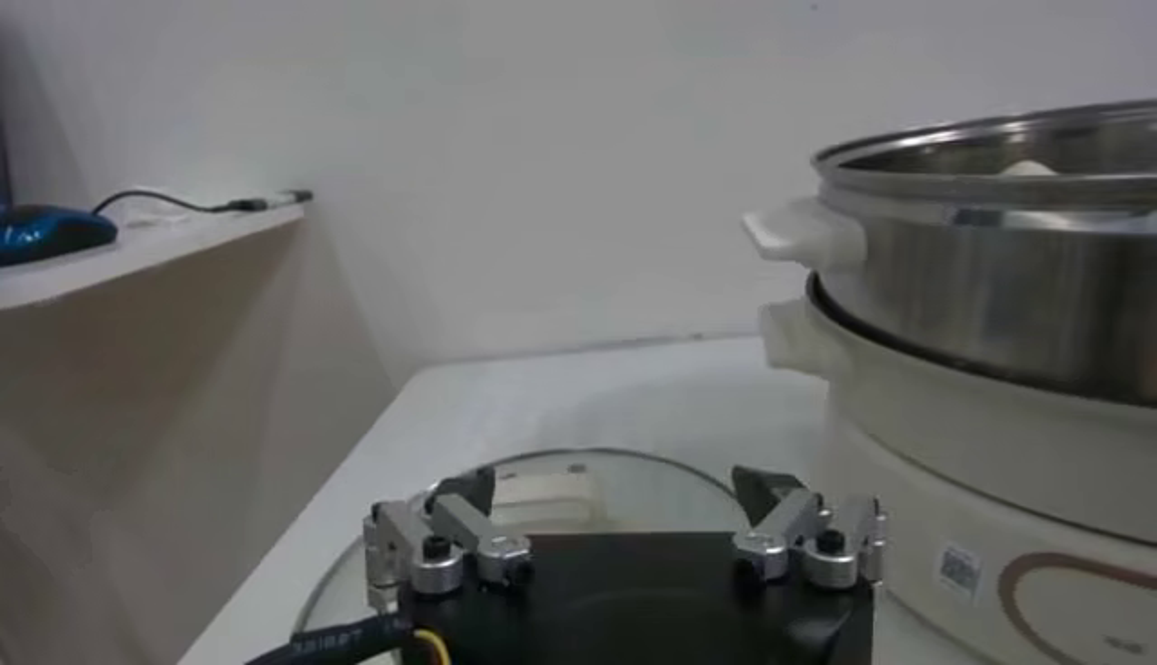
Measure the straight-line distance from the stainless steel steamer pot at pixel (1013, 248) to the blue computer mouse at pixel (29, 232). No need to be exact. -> roughly 0.59 meters
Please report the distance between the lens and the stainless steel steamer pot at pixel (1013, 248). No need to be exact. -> roughly 0.20 meters
